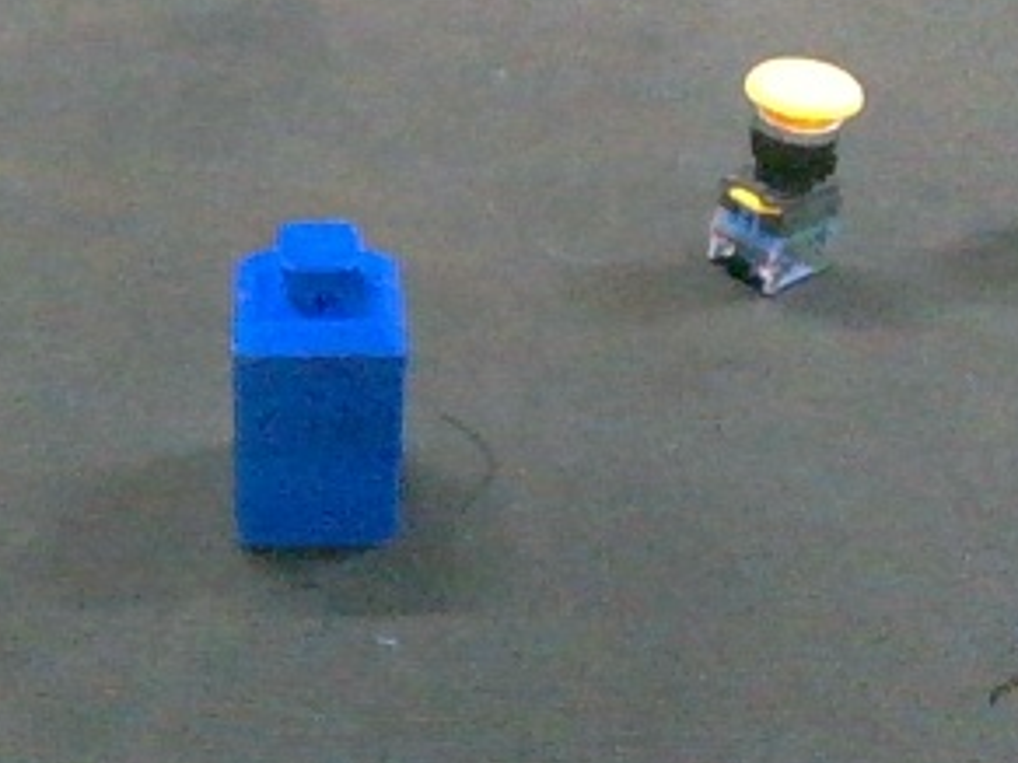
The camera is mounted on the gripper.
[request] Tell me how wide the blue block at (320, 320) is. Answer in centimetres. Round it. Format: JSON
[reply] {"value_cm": 4}
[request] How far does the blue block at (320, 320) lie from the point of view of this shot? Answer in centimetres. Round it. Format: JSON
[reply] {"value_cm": 37}
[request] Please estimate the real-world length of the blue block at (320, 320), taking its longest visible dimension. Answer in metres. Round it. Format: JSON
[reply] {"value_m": 0.09}
